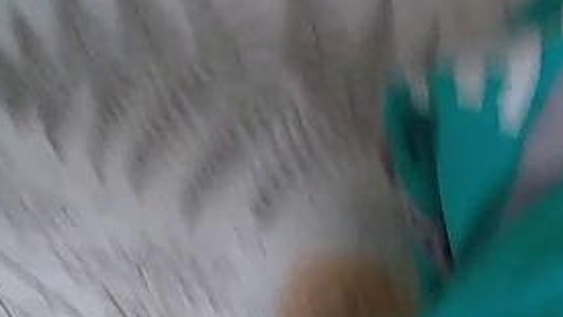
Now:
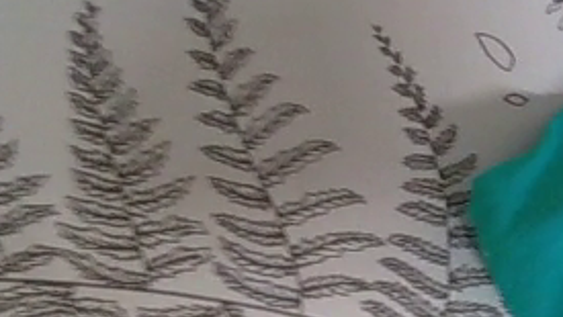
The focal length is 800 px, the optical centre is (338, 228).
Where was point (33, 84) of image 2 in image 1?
out of view
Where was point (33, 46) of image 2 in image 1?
out of view
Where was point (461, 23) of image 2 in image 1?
out of view
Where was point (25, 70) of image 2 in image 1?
out of view
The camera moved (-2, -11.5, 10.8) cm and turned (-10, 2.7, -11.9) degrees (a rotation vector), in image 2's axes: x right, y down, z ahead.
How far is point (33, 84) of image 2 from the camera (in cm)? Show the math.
In image 1: out of view, so can't triangulate
Depth by eye ≈ 12.0 cm
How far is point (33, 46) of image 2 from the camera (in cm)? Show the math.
In image 1: out of view, so can't triangulate
Depth by eye ≈ 12.0 cm
